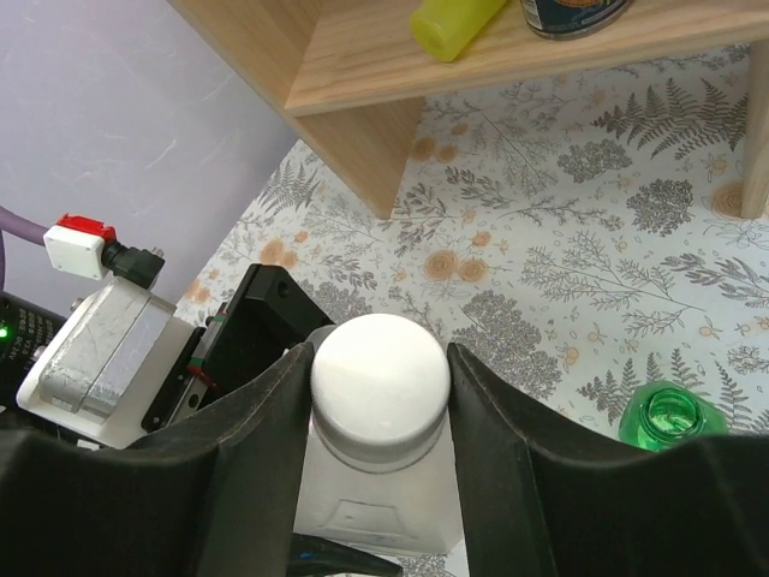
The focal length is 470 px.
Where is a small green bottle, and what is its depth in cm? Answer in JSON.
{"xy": [663, 415], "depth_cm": 26.2}
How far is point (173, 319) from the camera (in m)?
0.21
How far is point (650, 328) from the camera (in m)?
0.42
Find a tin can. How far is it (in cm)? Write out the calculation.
Position in the image: (554, 18)
Opposite edges: (526, 19), (614, 19)
Span in pixels = 614 - 526 = 88 px
Actual span ~ 5.4 cm
Distance from the camera = focal length * actual span / span in pixels = 470 * 5.4 / 88 = 28.8 cm
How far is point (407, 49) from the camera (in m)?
0.39
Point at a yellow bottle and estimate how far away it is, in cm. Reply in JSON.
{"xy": [445, 24], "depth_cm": 33.1}
